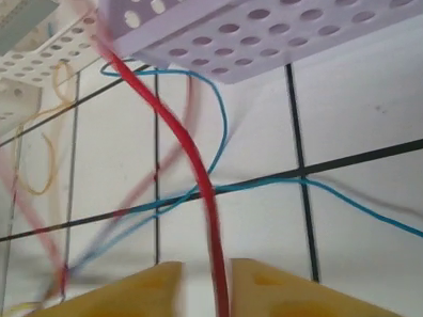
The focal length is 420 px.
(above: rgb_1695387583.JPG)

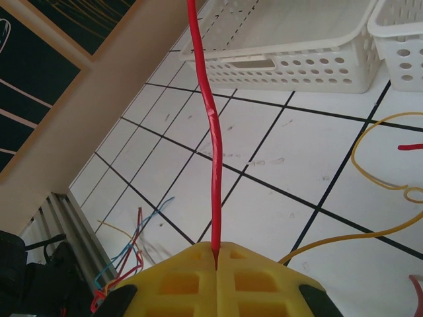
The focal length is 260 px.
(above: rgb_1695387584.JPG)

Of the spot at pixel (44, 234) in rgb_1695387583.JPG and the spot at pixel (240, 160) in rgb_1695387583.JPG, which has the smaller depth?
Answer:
spot at pixel (240, 160) in rgb_1695387583.JPG
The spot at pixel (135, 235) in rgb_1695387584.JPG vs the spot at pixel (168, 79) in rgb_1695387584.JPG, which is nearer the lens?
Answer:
spot at pixel (135, 235) in rgb_1695387584.JPG
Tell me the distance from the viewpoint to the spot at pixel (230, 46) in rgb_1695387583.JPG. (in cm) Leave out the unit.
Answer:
18.5
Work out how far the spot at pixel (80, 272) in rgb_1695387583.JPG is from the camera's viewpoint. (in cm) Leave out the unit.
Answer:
29.8
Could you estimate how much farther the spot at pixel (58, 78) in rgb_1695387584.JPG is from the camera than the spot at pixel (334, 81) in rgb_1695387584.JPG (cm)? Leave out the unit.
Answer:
30.3
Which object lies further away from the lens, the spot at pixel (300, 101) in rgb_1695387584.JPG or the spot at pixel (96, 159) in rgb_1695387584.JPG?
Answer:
spot at pixel (96, 159) in rgb_1695387584.JPG
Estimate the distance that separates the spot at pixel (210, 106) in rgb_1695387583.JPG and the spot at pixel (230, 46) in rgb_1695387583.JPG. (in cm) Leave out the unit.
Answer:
6.4
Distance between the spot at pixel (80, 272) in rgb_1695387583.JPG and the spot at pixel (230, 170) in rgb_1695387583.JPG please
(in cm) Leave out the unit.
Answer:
14.5
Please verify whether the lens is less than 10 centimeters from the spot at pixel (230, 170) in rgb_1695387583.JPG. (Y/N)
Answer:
N
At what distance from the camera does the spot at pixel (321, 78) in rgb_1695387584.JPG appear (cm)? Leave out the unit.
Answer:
27.5
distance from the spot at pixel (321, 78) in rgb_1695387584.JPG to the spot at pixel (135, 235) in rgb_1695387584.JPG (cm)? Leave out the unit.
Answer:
31.2
